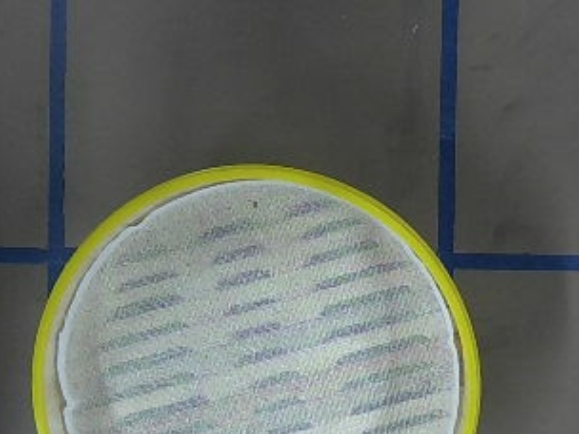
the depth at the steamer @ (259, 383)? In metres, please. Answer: 0.468
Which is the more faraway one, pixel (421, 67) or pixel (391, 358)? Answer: pixel (421, 67)
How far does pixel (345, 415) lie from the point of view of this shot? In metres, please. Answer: 0.464
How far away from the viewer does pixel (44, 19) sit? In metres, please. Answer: 0.576
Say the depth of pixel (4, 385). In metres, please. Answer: 0.574
